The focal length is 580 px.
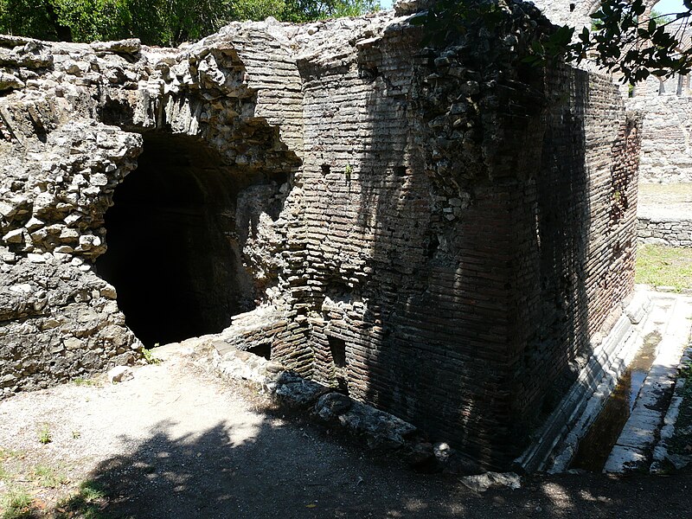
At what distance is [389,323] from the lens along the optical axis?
6867mm

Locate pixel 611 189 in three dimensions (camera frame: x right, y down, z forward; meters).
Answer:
(4.19, -1.11, 9.10)

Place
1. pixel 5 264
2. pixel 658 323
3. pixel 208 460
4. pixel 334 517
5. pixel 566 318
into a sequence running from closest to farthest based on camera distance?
pixel 334 517
pixel 208 460
pixel 5 264
pixel 566 318
pixel 658 323

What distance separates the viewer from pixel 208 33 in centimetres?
1800

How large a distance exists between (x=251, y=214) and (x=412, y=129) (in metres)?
3.05

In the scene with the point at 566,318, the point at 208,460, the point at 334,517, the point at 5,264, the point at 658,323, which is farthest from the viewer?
the point at 658,323

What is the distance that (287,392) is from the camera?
603 centimetres

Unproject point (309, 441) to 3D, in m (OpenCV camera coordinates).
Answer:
(-0.34, 1.69, 5.38)

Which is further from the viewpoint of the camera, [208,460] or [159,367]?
[159,367]

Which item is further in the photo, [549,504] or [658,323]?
[658,323]

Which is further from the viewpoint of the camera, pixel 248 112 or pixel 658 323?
pixel 658 323

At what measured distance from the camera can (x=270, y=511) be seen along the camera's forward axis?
437 centimetres

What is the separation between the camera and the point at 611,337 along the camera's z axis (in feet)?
29.5

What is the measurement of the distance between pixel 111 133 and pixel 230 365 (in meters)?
3.12

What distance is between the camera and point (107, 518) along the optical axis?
167 inches

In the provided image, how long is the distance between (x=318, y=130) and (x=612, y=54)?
12.4ft

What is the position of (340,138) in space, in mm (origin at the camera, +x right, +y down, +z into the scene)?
(-69, -1486, 7113)

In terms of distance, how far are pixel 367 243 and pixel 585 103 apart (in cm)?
355

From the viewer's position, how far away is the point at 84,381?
6684mm

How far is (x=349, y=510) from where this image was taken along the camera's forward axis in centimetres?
437

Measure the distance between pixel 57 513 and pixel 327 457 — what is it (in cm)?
216

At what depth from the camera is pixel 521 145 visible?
18.5 ft

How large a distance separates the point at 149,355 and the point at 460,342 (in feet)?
12.8
